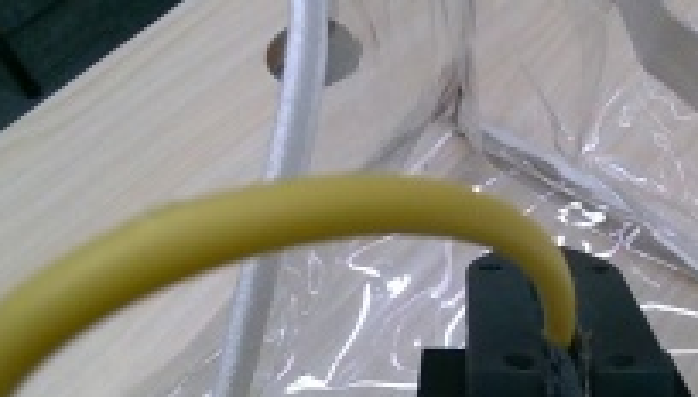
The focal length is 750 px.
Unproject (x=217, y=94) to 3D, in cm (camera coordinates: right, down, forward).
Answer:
(-6.4, -5.2, 39.9)

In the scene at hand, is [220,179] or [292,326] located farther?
[220,179]

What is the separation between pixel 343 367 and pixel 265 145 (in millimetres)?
127

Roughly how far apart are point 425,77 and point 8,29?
1.31 m

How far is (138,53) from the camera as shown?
42.3 centimetres

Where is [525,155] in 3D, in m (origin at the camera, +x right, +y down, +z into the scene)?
(0.081, -0.020, 0.338)

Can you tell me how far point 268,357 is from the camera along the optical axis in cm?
30.6

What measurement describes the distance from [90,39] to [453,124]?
1.19 meters

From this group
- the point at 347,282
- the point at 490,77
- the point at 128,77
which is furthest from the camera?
the point at 128,77

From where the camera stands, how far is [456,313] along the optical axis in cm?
30.7

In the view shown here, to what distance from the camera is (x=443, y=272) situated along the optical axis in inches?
12.51

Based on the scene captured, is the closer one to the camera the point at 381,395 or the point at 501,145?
the point at 381,395

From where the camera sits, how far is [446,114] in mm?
345

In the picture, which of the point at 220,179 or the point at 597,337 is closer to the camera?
the point at 597,337

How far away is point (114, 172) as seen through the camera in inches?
14.88

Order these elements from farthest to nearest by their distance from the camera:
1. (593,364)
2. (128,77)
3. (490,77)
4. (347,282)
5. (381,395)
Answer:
(128,77) → (490,77) → (347,282) → (381,395) → (593,364)

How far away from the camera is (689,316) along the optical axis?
0.29 m

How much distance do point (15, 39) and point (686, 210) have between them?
53.44 inches

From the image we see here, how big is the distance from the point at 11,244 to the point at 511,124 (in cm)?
23.3

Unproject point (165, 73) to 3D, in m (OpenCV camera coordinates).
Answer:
(-0.092, -0.063, 0.412)

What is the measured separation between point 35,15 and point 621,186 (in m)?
1.35

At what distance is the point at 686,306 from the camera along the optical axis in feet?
0.95

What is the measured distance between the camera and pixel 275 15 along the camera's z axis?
0.43 metres
